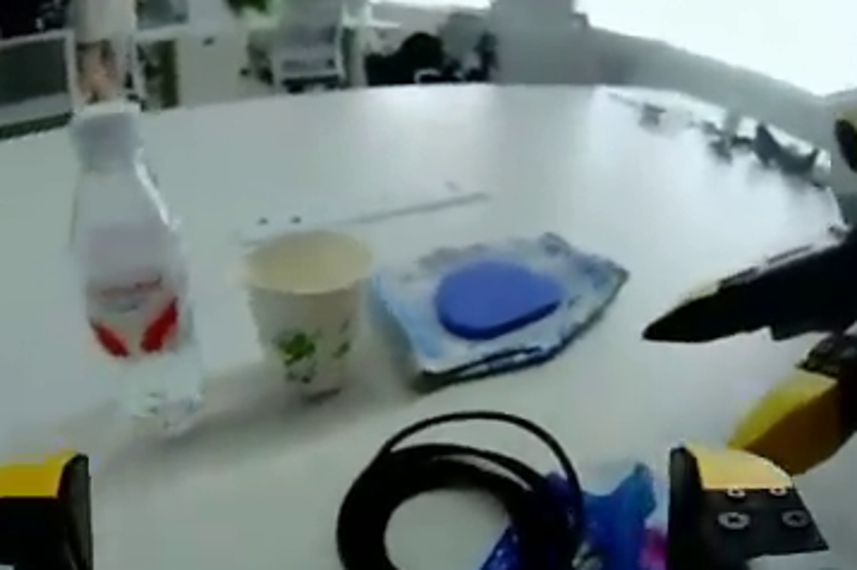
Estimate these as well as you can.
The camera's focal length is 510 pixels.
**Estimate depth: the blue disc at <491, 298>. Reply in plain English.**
The blue disc at <491, 298> lies at roughly 37.2 cm from the camera.

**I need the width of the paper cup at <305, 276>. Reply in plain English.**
The width of the paper cup at <305, 276> is 5.8 cm.

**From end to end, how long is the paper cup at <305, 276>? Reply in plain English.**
The longest side of the paper cup at <305, 276> is approximately 9.8 cm.

